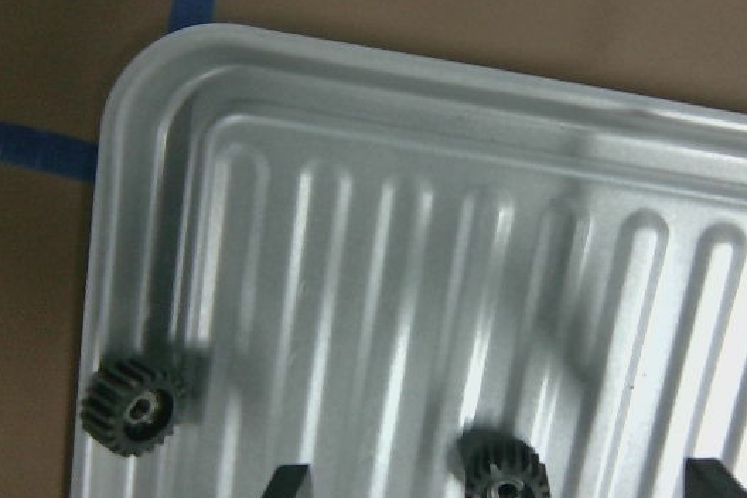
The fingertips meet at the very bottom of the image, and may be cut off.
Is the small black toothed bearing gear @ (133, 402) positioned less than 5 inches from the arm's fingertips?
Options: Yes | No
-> Yes
